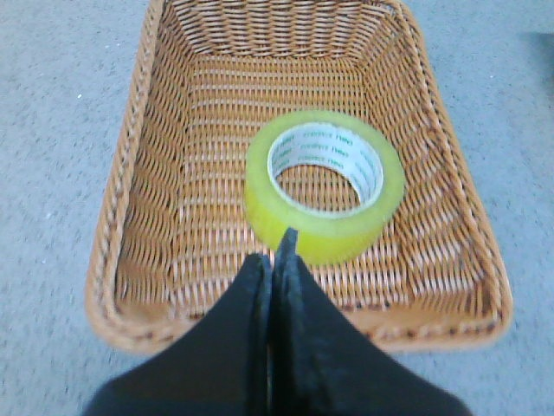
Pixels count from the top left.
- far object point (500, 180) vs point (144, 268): Point (500, 180).
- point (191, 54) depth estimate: 17 in.
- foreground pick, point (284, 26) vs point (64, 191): Point (64, 191).
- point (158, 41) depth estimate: 14 in.
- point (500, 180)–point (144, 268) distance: 12 in.
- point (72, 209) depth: 13 in.
